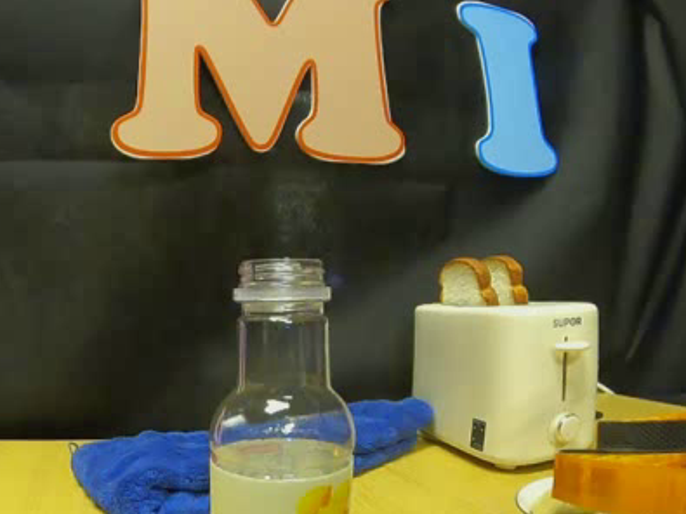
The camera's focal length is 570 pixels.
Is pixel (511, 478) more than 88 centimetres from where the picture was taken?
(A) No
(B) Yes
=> A
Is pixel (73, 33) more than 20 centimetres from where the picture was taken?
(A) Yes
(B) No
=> A
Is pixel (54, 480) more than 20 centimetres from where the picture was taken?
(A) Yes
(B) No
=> A
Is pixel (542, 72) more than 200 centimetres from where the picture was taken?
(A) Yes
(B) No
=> B
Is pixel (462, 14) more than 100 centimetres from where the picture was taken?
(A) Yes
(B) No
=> B
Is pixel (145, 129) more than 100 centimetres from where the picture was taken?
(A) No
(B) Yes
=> A
